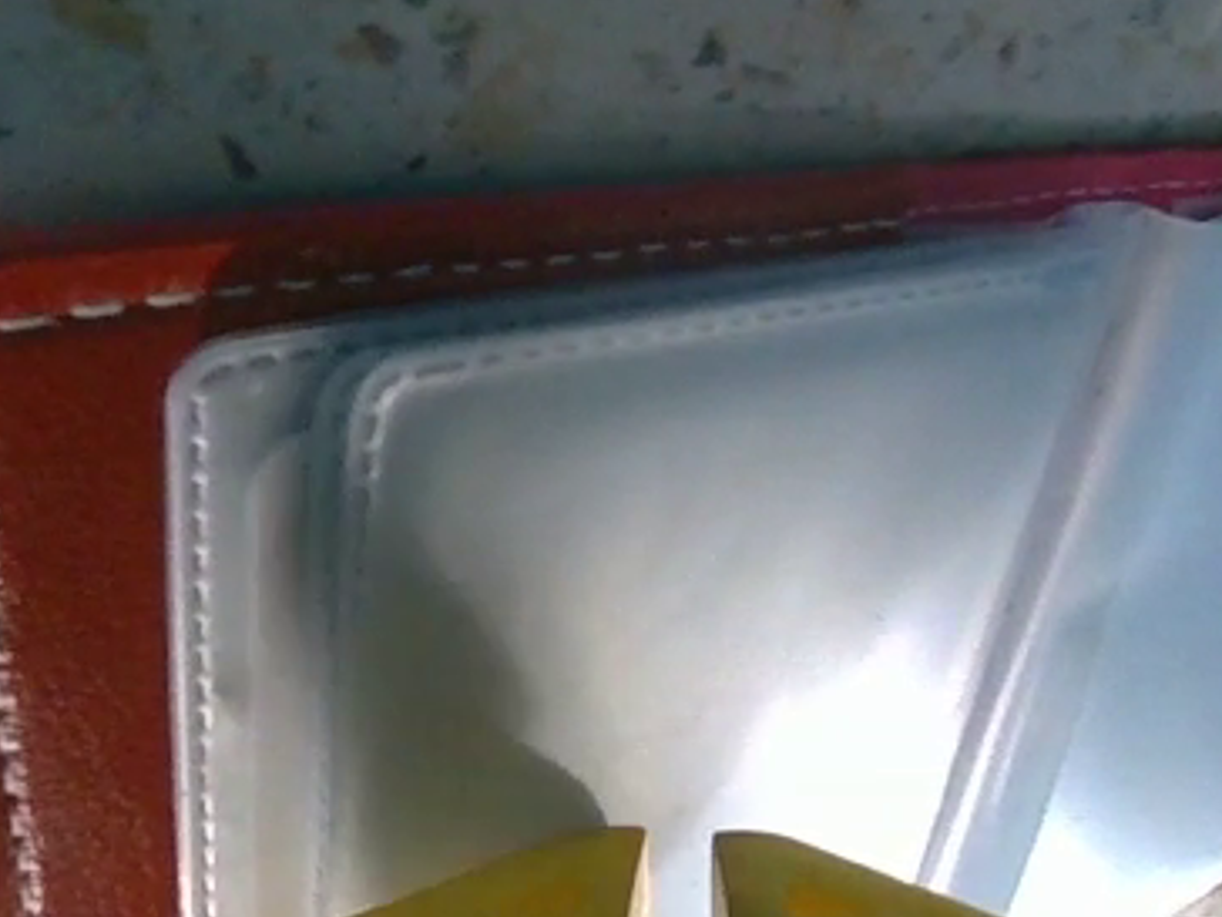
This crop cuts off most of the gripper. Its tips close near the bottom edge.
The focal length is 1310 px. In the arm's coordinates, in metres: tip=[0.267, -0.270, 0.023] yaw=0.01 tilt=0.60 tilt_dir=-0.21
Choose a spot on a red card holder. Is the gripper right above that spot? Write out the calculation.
Red card holder: at (730, 555)
Spot straight below the gripper: (583, 774)
Error right in the image: about 0.006 m
Error up in the image: about 0.027 m
Image right, in the arm's axes = (cos(yaw), sin(yaw)) = (cos(0.01), sin(0.01)) = (1.000, 0.010)
Image up, in the arm's axes = (-sin(yaw), cos(yaw)) = (-0.010, 1.000)
Move = error right * image right + error up * image up = 0.006 * (1.000, 0.010) + 0.027 * (-0.010, 1.000) = (0.006, 0.027) m
New position = tip + move = (0.267, -0.270) + (0.006, 0.027) = (0.273, -0.243) m
Length of the move = sqrt(0.006^2 + 0.027^2) = 0.028 m
Lined up (within 0.02 m)? 0.028 >= 0.02, so no
